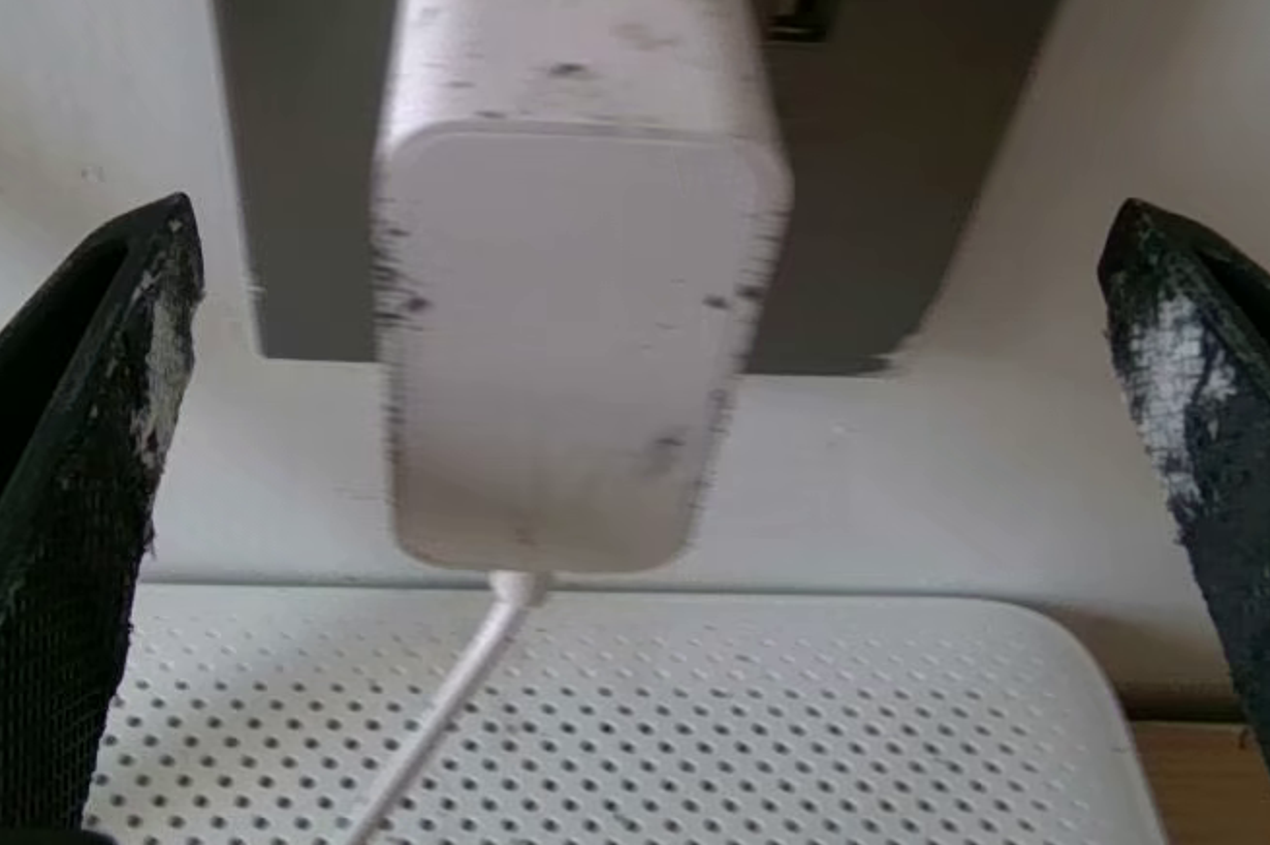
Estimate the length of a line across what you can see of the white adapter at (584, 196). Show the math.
Physical size ~ 3.0 cm
Endpoints: (375, 196), (790, 196)
Size in the image = 790 - 375 = 415 px
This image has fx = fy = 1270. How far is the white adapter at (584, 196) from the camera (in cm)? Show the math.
Distance from the camera = focal length * physical size / size in the image = 1270 * 3.0 / 415 = 9.2 cm
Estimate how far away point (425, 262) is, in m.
0.096
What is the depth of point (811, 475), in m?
0.202
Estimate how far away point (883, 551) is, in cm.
21.7
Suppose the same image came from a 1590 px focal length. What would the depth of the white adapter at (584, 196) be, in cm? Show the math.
Distance from the camera = focal length * physical size / size in the image = 1590 * 3.0 / 415 = 11.5 cm
